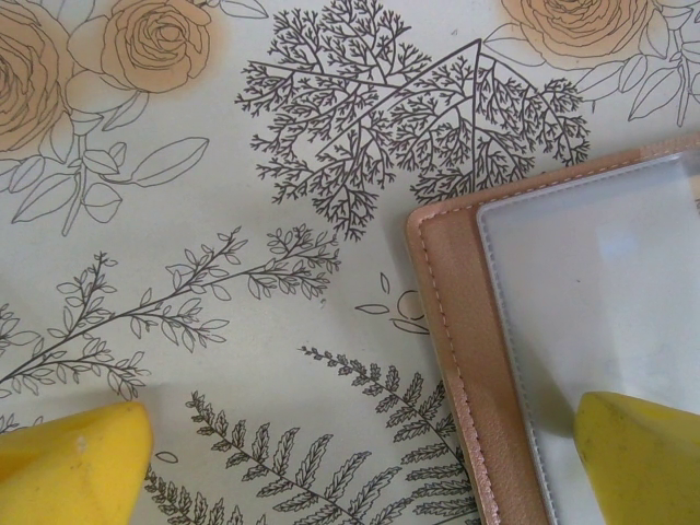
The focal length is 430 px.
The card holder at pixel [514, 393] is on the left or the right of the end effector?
right
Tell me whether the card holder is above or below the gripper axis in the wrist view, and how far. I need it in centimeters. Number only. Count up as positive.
+0.2
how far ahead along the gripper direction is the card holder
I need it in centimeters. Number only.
0.6
